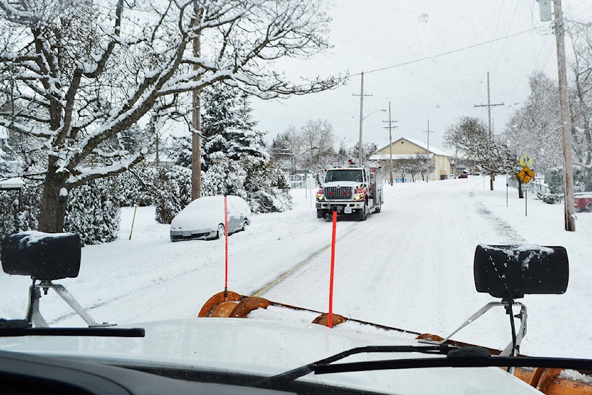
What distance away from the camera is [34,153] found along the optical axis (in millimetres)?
12180

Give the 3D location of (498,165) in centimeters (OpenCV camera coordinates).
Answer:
(1734, -272, 3947)

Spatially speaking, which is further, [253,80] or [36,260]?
[253,80]

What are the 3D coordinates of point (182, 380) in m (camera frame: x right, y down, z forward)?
(-0.33, 0.52, 1.32)

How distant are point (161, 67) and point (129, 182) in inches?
599

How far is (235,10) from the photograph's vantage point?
1110cm

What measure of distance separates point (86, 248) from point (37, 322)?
13.2 m

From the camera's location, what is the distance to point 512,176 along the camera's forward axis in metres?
43.3

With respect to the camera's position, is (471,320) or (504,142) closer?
(471,320)

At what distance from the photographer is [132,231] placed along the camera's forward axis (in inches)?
775

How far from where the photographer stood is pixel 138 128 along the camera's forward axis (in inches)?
545

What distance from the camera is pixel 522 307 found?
95.2 inches

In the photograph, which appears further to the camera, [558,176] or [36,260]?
[558,176]

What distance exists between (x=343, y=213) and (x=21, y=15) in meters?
15.2

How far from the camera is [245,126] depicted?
33.4m

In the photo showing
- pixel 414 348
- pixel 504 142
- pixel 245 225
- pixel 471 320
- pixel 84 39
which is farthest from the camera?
pixel 504 142

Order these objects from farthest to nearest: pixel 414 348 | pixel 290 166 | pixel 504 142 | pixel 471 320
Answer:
1. pixel 290 166
2. pixel 504 142
3. pixel 471 320
4. pixel 414 348

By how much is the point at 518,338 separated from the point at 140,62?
1155cm

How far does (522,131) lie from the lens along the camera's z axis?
3759 centimetres

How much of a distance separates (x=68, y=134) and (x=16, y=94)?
4.44ft

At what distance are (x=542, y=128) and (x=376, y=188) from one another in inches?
709

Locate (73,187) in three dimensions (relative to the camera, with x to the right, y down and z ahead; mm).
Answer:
(-5745, -263, 11914)

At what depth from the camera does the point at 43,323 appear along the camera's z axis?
106 inches
